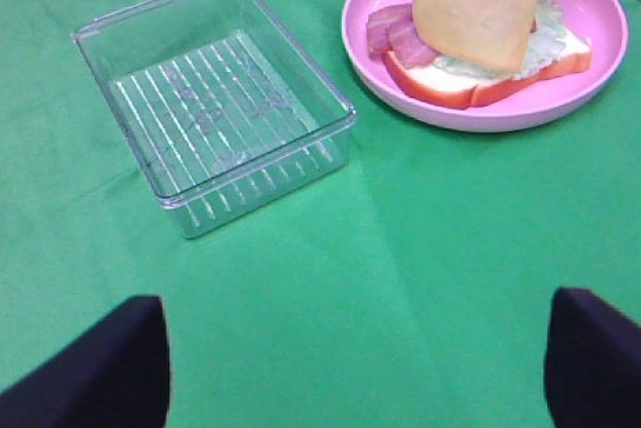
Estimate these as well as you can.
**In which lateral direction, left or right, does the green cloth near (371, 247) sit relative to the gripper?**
Right.

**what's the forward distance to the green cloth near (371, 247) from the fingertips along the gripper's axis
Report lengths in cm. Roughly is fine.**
27 cm.

